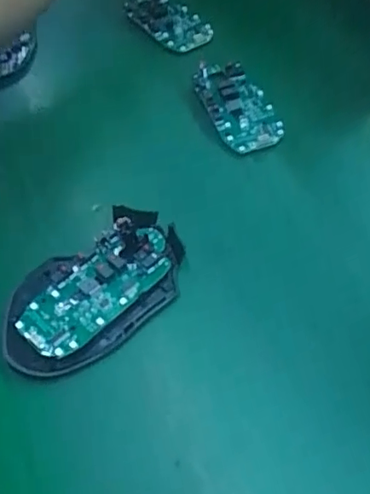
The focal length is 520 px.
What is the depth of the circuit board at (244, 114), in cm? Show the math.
Opposite edges: (204, 63), (258, 151)
Actual span ≈ 7.8 cm
Apparent span = √((258 − 204)² + (151 − 63)²) = 103 px
Distance = focal length × actual span / apparent span = 520 × 7.8 / 103 = 39.4 cm
